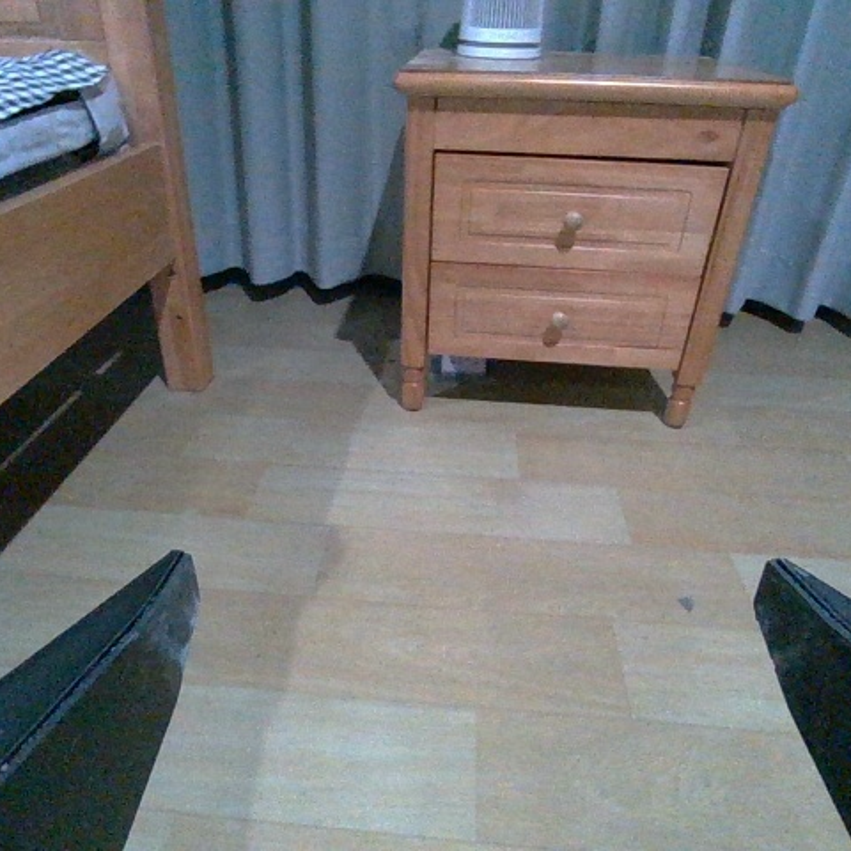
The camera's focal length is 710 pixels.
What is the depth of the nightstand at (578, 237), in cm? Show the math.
Actual size ≈ 44.2 cm
Edges: (405, 230), (740, 245)
Size in pixels = √((740 − 405)² + (245 − 230)²) = 335 px
Depth = focal length × actual size ÷ size in pixels = 710 × 44.2 ÷ 335 = 93.7 cm
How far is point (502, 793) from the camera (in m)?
0.586
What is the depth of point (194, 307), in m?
1.049
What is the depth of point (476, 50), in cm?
93.5
